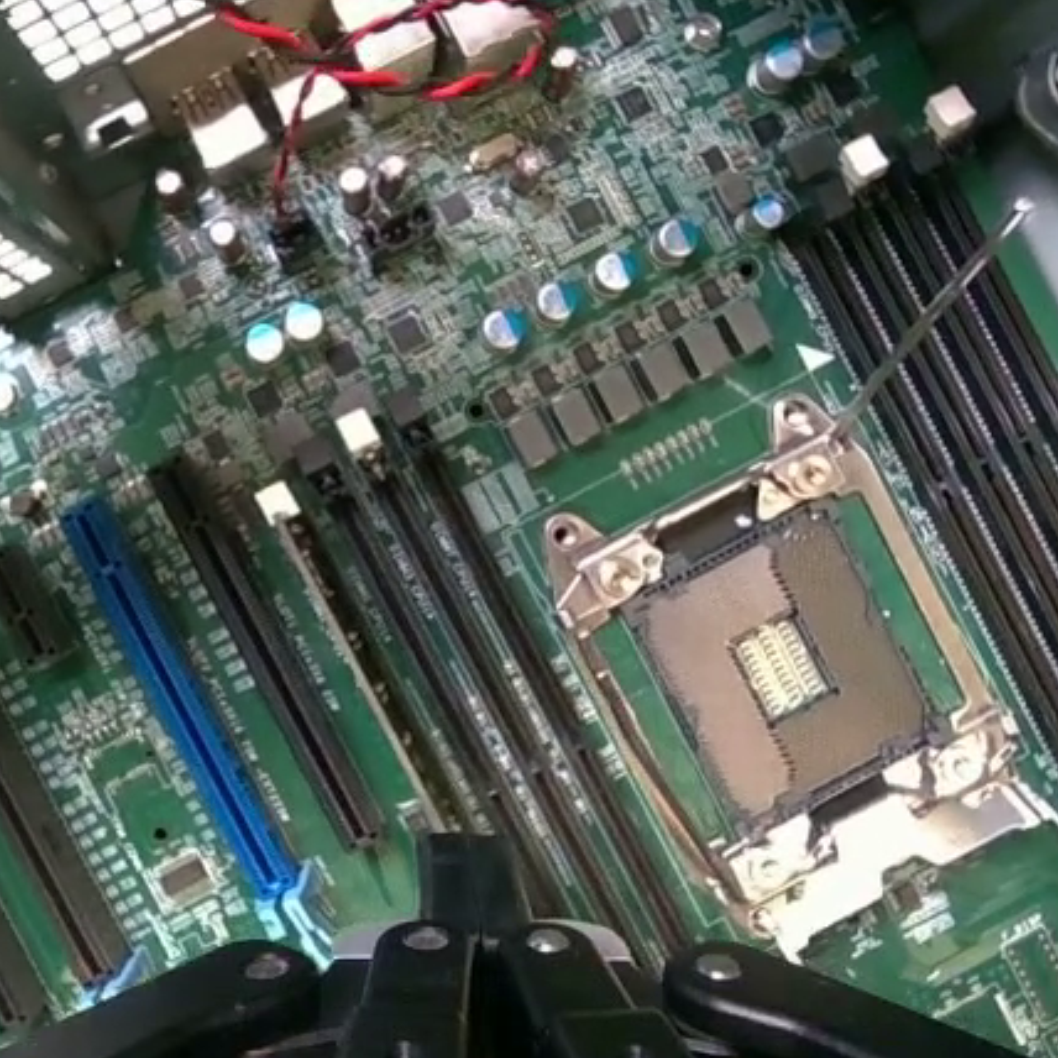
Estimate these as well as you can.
[request] Wider than 20 cm? I mean the open CPU socket. Reply YES or NO.
[reply] NO
